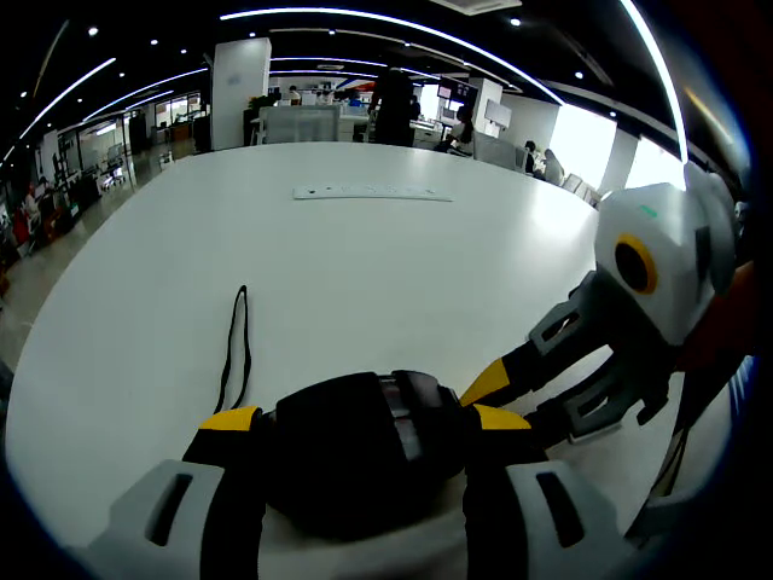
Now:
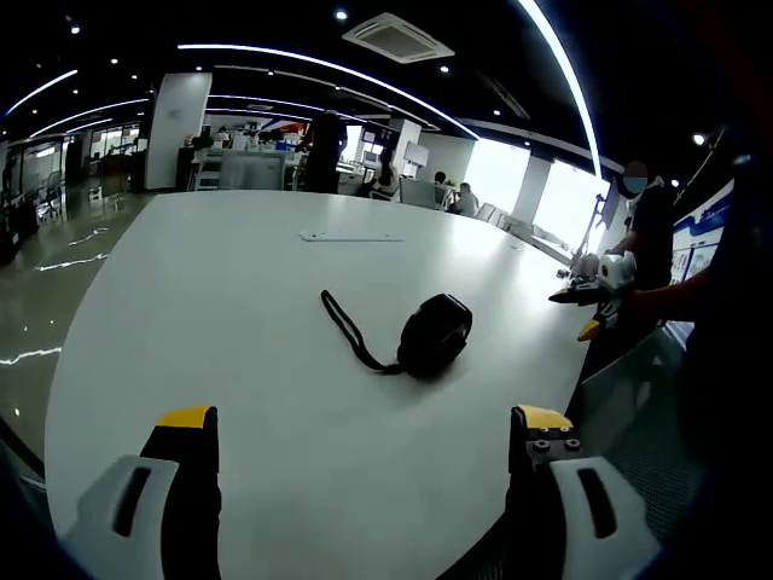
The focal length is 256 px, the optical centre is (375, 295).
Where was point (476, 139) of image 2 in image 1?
[560, 104]
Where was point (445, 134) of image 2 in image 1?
[528, 97]
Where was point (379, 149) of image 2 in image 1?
[457, 105]
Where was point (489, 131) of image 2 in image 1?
[573, 96]
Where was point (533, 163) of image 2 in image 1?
[619, 137]
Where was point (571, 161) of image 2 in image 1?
[658, 140]
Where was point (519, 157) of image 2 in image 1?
[606, 128]
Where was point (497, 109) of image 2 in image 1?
[578, 71]
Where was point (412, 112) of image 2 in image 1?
[490, 71]
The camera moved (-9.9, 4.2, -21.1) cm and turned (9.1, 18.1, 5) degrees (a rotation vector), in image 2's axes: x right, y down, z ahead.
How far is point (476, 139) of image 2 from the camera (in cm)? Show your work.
In image 1: (560, 104)
Lens distortion: too large to triangulate
Estimated depth ≈ 509.5 cm
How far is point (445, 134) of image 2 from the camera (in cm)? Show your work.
In image 1: (528, 97)
Lens distortion: too large to triangulate
Estimated depth ≈ 571.0 cm
